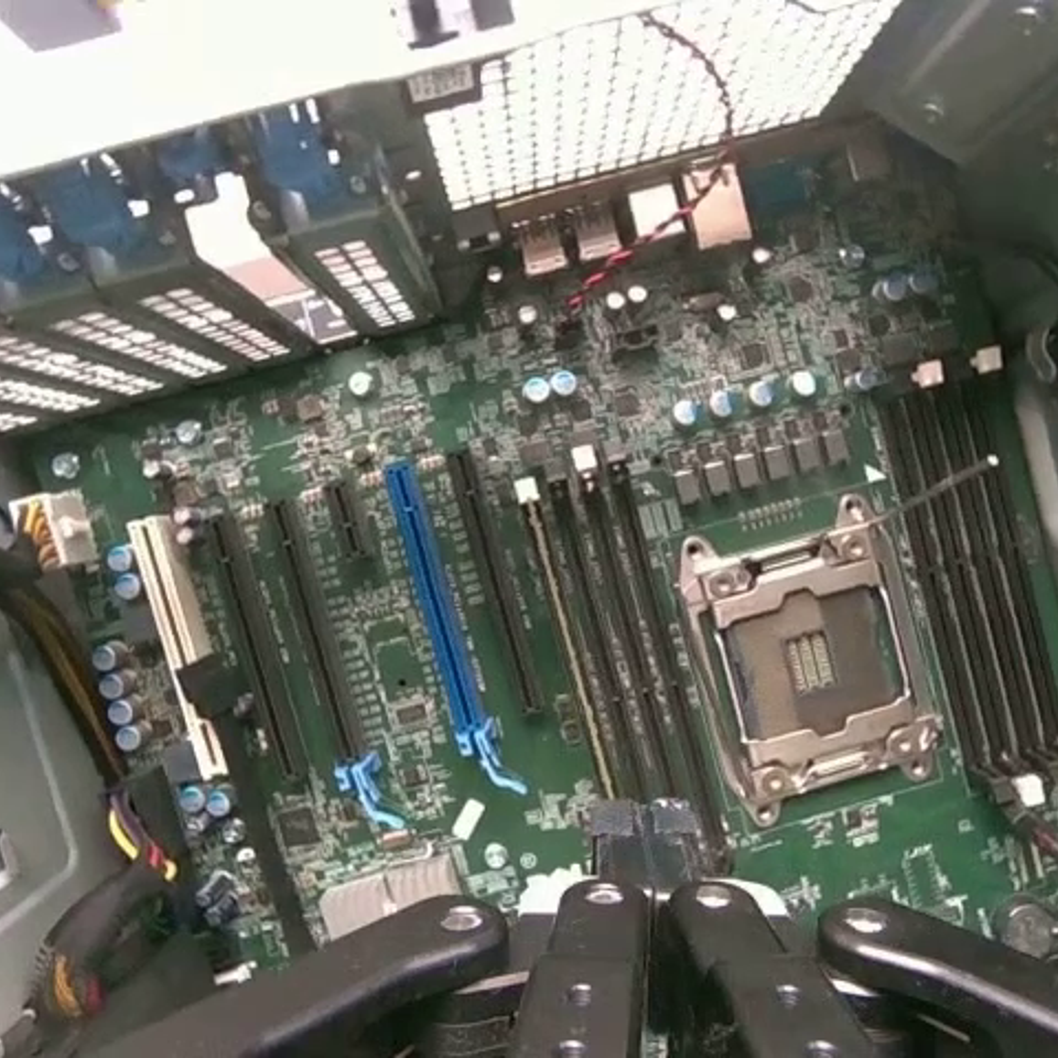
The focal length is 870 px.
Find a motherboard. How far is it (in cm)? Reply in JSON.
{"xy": [439, 664], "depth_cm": 28.7}
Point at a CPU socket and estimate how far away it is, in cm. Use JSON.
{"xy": [810, 664], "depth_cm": 29.9}
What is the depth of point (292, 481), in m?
0.291
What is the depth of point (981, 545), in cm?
29.9
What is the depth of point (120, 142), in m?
0.138
